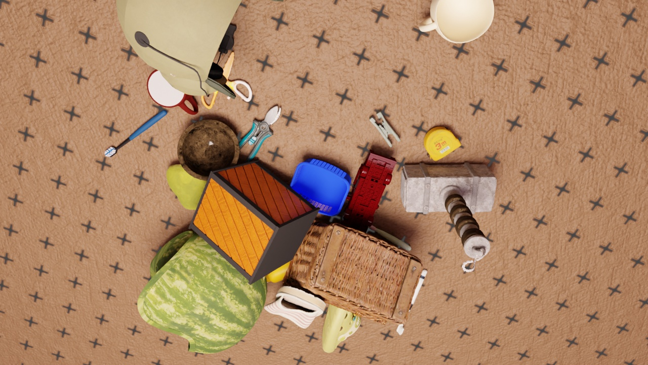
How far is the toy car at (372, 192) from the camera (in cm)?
96.0
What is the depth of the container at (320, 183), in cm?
95.4
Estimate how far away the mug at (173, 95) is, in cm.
88.5
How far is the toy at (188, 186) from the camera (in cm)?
98.1
